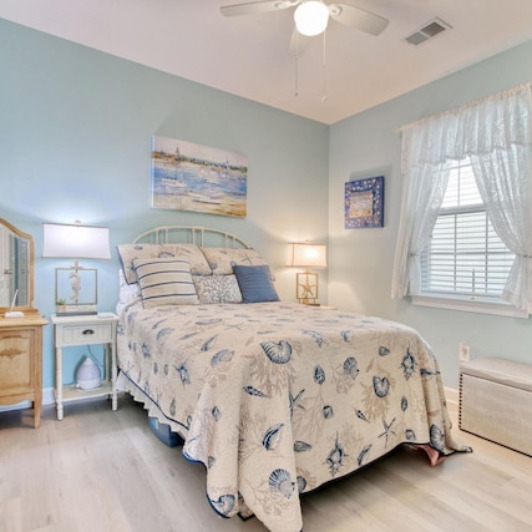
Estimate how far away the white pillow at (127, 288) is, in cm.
295.7
